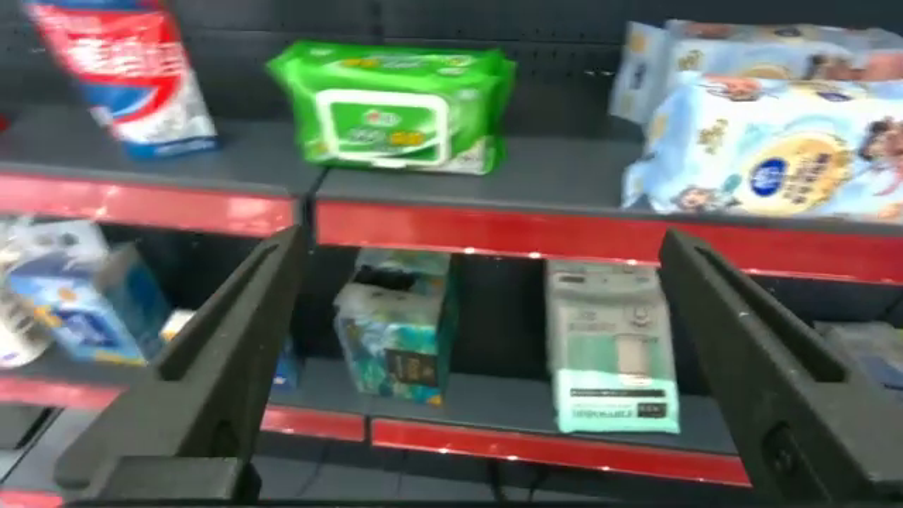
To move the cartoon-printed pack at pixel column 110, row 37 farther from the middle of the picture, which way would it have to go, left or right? left
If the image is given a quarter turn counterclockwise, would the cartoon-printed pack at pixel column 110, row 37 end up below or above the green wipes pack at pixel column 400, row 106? below
